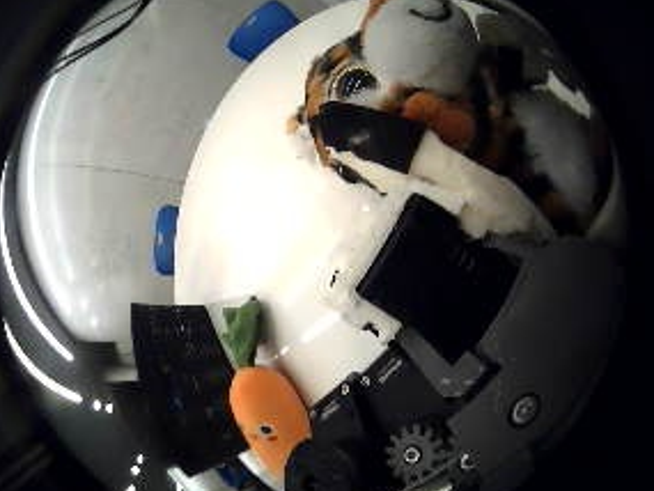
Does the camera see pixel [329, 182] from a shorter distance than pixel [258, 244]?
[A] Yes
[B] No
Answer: [A]
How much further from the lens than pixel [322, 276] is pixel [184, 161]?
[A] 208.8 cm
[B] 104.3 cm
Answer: [B]
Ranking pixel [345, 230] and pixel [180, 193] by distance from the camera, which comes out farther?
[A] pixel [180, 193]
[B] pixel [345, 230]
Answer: [A]
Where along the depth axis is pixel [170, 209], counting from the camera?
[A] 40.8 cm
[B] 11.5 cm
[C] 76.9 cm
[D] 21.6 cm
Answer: [C]
